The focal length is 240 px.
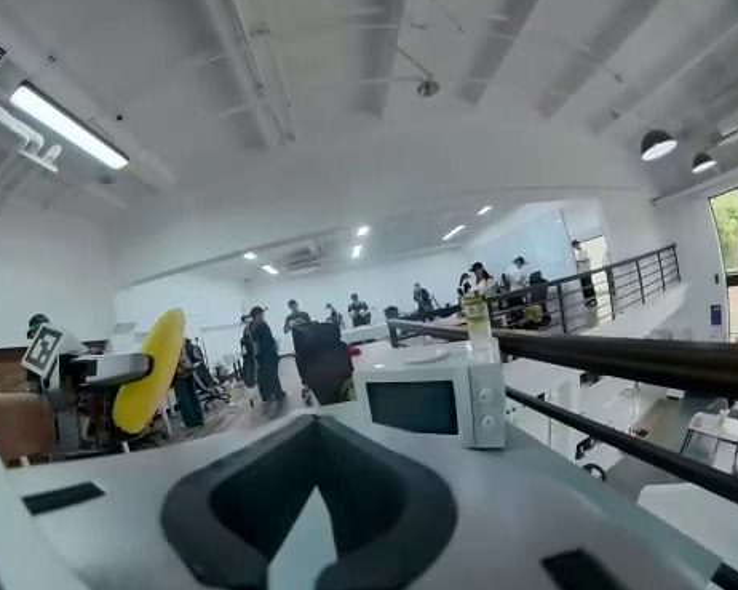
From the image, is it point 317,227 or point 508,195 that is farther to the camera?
point 508,195

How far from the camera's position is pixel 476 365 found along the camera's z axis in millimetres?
574

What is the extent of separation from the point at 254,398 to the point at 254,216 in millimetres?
2730

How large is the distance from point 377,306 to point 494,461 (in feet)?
16.447

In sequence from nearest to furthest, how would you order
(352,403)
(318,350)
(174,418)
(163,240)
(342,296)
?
1. (352,403)
2. (318,350)
3. (163,240)
4. (174,418)
5. (342,296)

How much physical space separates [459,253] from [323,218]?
14.629 ft

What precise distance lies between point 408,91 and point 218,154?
93.78 inches

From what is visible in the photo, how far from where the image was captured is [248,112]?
193.4 centimetres

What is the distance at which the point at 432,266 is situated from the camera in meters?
5.889

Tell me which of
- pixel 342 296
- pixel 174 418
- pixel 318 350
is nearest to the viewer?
pixel 318 350

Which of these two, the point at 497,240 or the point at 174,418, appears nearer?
the point at 174,418

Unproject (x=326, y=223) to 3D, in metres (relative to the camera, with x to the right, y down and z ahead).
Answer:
(-0.457, -0.804, 2.600)

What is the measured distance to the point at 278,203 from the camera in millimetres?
2515

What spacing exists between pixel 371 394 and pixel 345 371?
2.879 feet

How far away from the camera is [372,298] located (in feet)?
18.172

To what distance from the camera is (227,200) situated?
2.420m

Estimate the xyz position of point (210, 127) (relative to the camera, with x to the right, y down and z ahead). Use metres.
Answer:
(-1.579, -1.778, 1.860)

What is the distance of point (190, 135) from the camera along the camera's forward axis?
1.818 metres

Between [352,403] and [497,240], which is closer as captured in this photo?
[352,403]

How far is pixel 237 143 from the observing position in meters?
2.250

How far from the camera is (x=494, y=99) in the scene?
9.165 feet

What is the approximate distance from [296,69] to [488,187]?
2.602 meters

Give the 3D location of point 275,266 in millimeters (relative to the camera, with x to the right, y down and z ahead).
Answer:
(-1948, -609, 4792)
